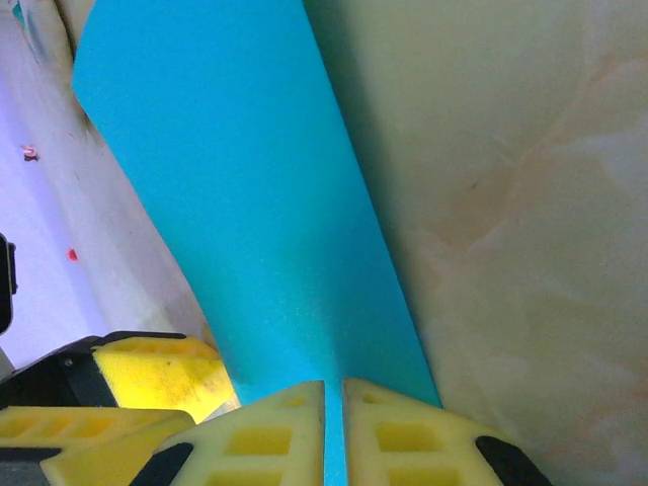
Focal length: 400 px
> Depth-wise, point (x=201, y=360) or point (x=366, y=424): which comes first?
Point (x=366, y=424), it seems.
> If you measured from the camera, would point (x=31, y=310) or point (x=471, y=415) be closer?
Point (x=471, y=415), I think.
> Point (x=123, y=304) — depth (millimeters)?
Its depth is about 358 millimeters.
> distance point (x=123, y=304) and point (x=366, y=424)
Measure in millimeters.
approx 348 millimeters
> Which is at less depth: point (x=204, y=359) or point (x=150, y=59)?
Looks like point (x=150, y=59).
